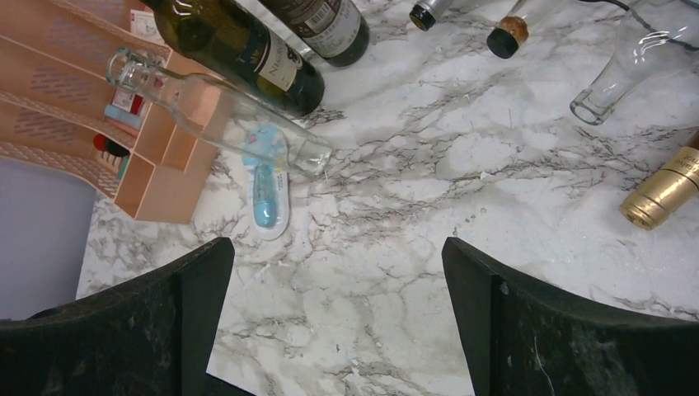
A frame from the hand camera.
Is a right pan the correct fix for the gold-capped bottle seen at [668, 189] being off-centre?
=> yes
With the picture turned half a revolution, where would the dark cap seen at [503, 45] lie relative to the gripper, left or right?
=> left
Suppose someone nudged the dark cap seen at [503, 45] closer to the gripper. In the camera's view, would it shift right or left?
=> left
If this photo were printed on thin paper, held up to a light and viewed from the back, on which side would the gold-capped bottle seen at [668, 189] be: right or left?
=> left
